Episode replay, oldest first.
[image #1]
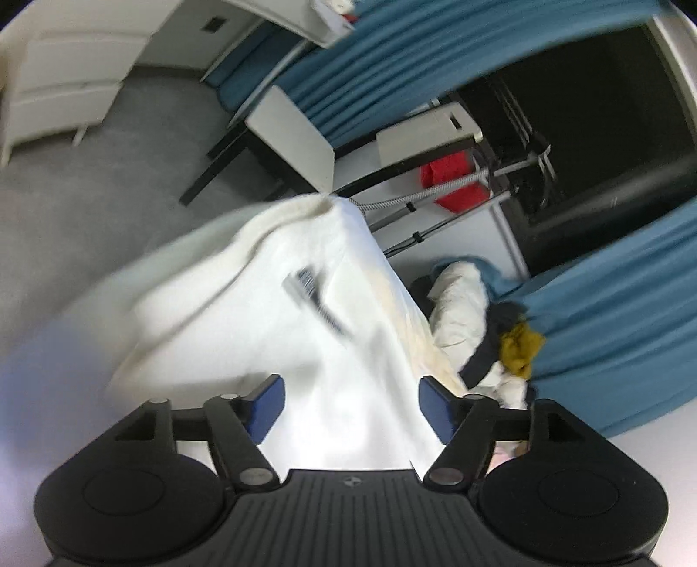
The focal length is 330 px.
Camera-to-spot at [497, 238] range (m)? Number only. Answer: 1.49
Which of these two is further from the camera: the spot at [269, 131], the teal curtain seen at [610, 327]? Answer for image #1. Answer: teal curtain seen at [610, 327]
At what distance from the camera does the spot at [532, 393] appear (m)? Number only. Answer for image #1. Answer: 1.44
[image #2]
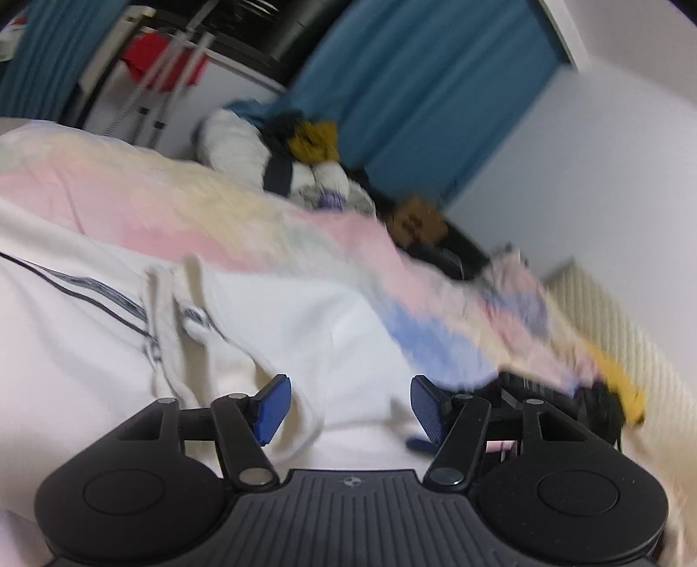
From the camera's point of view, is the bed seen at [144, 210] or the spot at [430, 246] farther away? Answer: spot at [430, 246]
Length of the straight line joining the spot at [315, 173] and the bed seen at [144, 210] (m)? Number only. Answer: 0.99
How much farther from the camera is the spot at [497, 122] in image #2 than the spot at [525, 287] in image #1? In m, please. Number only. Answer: 0.44
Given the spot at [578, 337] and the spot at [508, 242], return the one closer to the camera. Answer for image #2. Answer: spot at [578, 337]
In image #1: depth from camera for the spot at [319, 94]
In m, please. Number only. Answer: 1.36
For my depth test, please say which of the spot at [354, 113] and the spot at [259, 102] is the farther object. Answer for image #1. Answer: spot at [354, 113]
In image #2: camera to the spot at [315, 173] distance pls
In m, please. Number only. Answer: 1.27
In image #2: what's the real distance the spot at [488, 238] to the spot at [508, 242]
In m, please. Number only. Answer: 0.15
